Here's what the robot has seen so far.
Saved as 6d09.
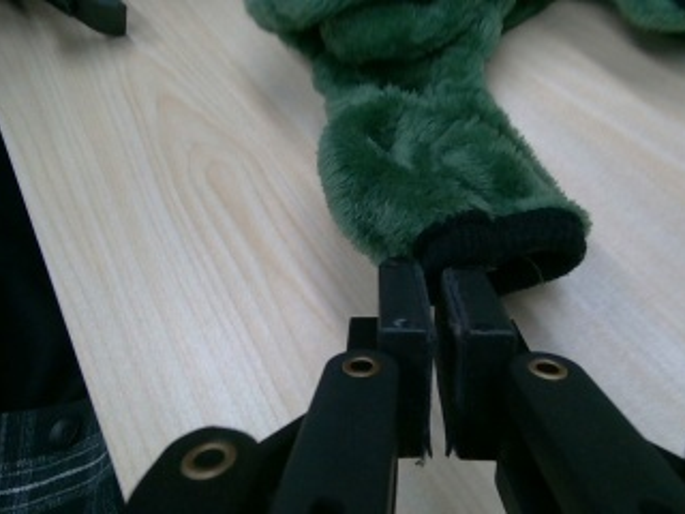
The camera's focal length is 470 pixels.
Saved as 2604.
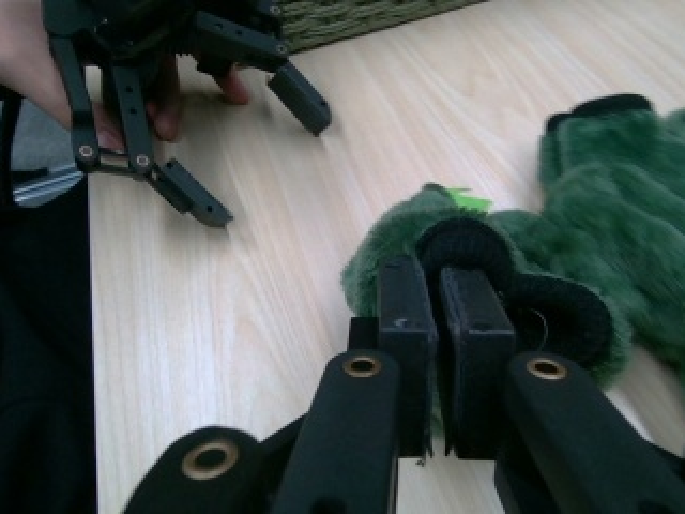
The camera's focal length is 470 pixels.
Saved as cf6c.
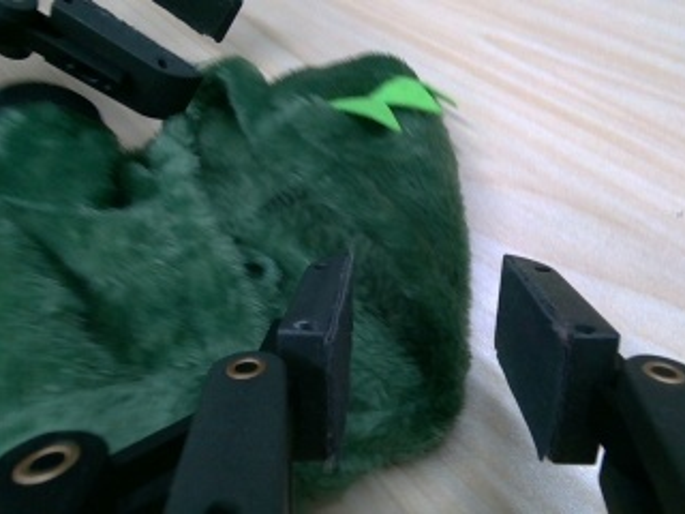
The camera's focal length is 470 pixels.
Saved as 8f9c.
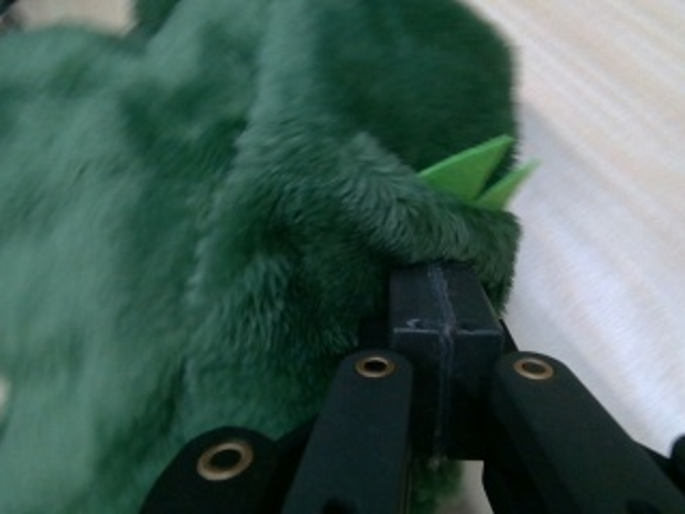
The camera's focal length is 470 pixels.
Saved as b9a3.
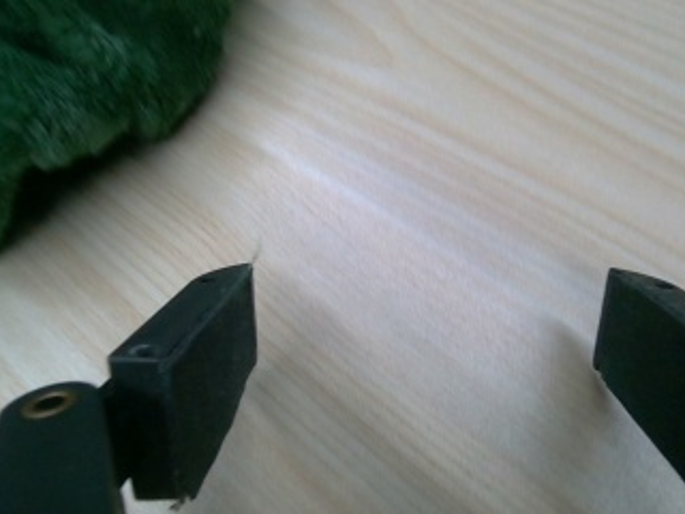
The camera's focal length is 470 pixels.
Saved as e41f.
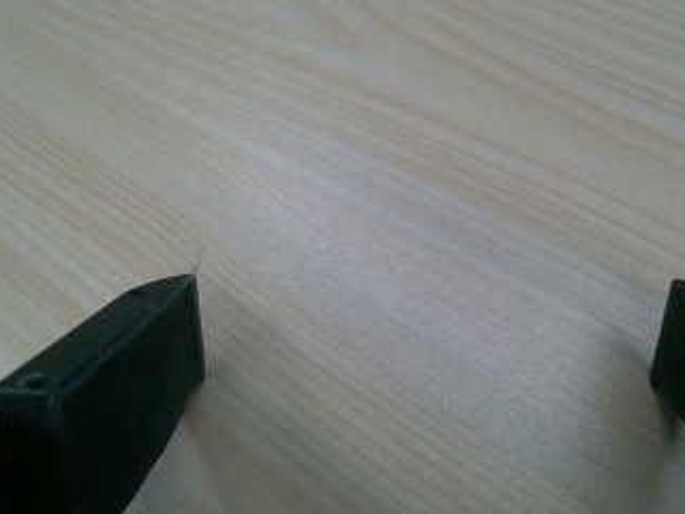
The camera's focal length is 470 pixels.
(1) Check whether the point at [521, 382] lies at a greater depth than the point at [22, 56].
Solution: Nope.
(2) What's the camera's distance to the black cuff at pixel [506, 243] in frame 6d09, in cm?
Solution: 9.2
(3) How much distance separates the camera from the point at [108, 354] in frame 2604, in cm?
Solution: 22.5
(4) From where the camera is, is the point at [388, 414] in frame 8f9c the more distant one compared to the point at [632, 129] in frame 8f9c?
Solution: Nope.
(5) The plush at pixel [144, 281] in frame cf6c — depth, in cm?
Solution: 12.5
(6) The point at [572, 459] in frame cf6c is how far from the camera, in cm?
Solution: 7.2
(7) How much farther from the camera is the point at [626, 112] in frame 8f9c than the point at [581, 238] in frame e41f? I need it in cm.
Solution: 3.3
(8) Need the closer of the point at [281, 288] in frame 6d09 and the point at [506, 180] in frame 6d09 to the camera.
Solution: point at [506, 180] in frame 6d09
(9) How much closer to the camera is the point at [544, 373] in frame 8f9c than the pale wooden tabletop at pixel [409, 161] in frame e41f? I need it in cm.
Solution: 5.5
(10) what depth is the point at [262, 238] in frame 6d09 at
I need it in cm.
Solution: 16.3
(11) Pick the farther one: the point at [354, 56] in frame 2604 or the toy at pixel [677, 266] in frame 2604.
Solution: point at [354, 56] in frame 2604
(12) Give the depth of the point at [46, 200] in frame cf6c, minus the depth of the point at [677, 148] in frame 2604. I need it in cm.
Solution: -4.9
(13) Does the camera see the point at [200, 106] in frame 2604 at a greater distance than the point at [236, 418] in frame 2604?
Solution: Yep.
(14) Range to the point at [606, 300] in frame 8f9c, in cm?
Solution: 12.0
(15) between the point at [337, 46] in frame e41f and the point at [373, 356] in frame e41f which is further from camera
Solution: point at [337, 46] in frame e41f
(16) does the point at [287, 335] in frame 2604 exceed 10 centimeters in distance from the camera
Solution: Yep.
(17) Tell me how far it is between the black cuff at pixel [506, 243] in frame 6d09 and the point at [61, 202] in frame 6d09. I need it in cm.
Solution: 18.0
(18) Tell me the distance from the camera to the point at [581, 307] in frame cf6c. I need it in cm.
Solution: 7.3
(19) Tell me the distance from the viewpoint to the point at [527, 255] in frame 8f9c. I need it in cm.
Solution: 13.1
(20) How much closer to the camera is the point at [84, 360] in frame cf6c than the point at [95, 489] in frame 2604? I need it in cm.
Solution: 15.8
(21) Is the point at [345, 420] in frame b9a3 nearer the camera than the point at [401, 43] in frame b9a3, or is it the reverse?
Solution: point at [345, 420] in frame b9a3
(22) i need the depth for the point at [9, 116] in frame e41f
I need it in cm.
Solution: 13.8
